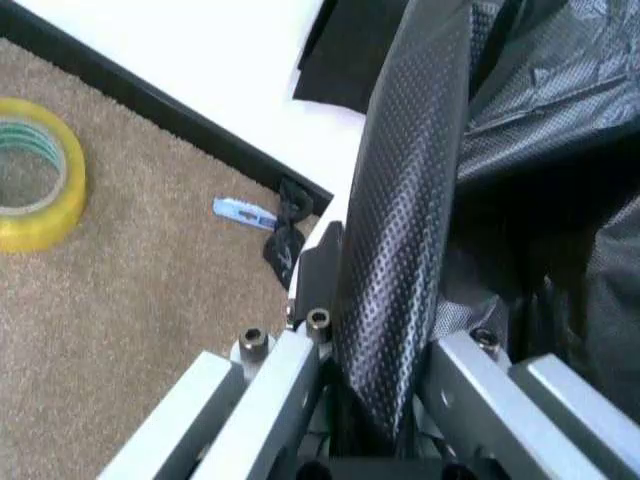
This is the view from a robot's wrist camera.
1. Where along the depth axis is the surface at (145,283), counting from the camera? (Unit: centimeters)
41.7 cm.
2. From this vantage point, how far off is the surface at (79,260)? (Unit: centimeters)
38.5 cm.
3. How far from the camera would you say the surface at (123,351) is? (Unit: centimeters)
38.3 cm.
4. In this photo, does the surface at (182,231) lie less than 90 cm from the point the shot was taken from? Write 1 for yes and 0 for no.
1
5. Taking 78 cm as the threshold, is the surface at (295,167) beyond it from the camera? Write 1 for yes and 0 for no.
0
